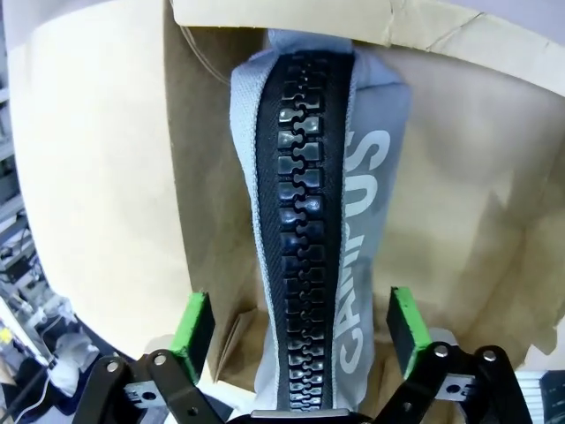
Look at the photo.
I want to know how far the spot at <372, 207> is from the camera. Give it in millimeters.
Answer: 169 mm
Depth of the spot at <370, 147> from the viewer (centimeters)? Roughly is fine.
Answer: 14 cm
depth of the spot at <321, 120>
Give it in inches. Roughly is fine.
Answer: 4 in
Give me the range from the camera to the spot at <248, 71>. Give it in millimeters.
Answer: 105 mm
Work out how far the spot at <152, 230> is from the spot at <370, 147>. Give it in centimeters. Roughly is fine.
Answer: 11 cm
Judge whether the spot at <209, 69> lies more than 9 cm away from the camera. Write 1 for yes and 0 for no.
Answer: 1
